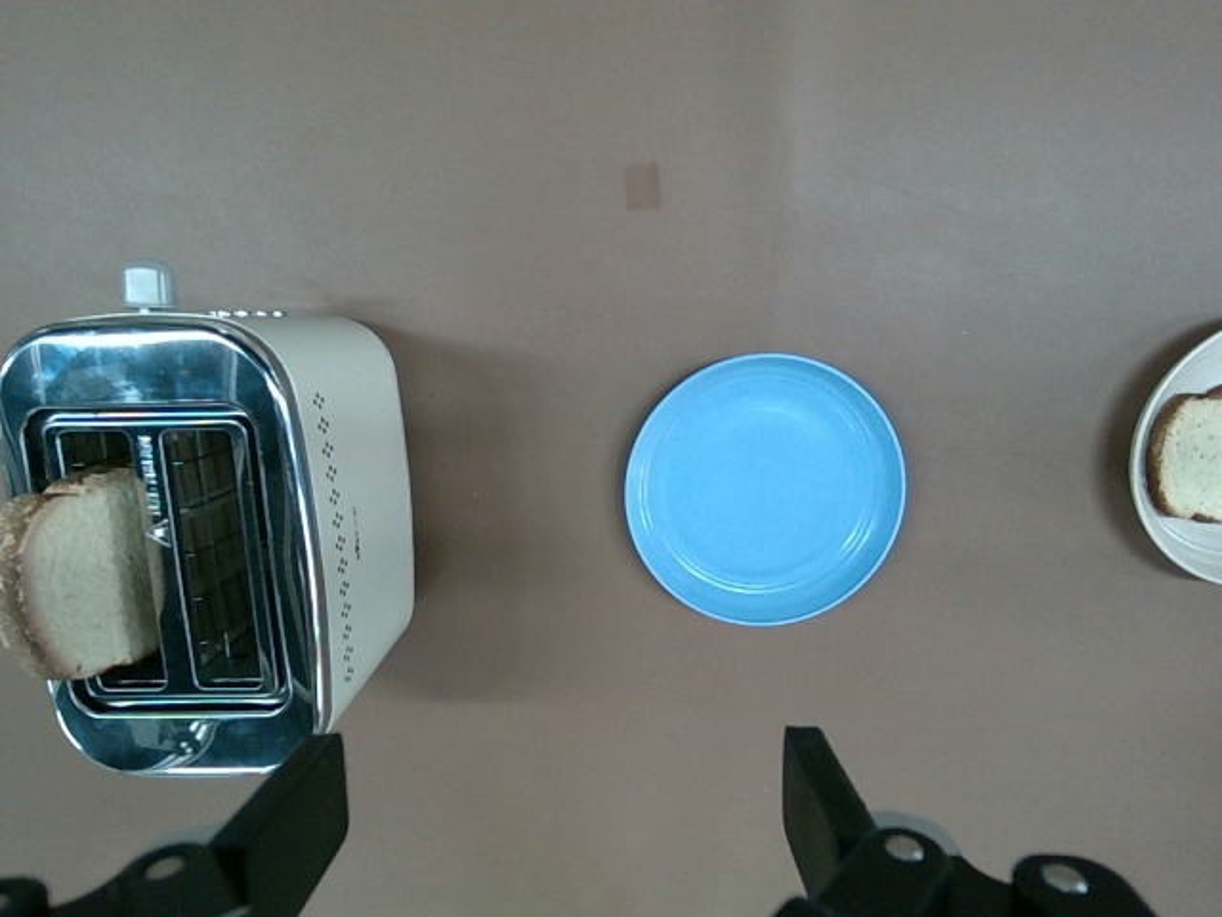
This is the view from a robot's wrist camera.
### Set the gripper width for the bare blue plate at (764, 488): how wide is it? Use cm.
~19.9 cm

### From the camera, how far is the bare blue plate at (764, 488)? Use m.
~0.540 m

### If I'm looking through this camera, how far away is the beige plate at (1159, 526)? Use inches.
~20.9 in

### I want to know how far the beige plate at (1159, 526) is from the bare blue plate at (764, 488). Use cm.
~28.6 cm

